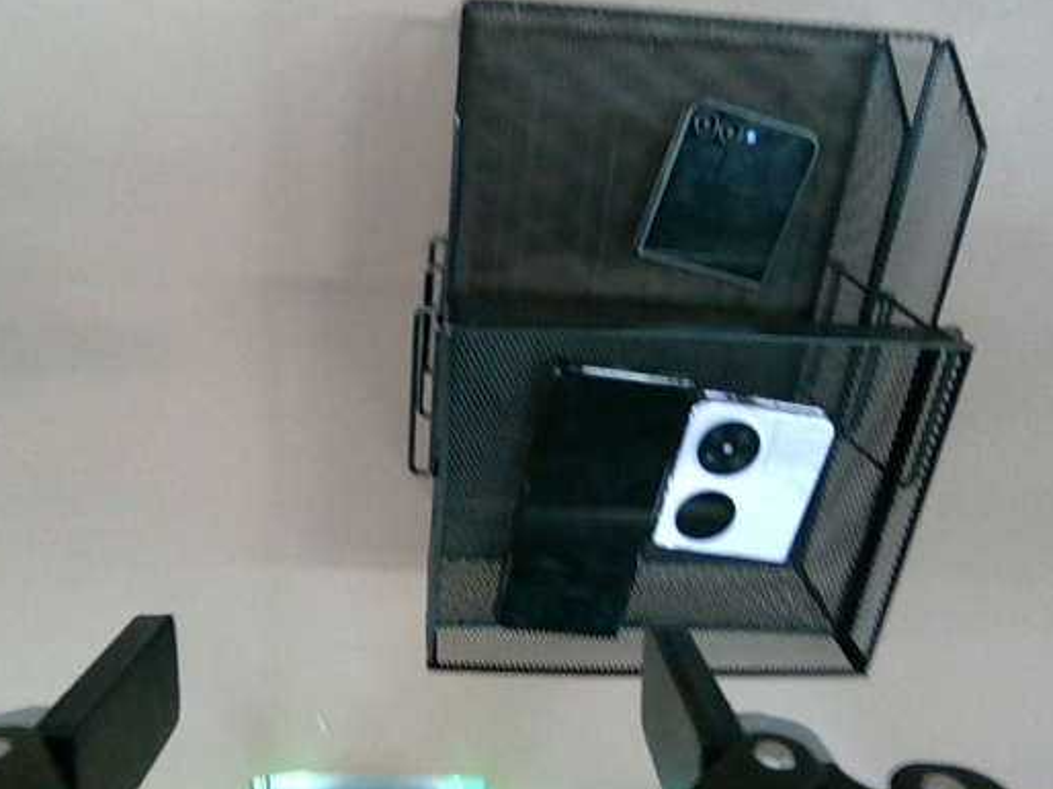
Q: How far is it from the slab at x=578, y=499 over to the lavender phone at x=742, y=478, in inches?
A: It comes to 3.3 inches.
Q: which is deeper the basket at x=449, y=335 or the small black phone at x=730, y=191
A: The small black phone, by depth.
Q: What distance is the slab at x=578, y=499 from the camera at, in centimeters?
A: 40.0 centimeters from the camera.
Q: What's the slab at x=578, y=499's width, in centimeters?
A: Just about 7.0 centimeters.
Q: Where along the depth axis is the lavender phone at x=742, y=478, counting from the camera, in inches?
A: Roughly 15.7 inches from the viewpoint.
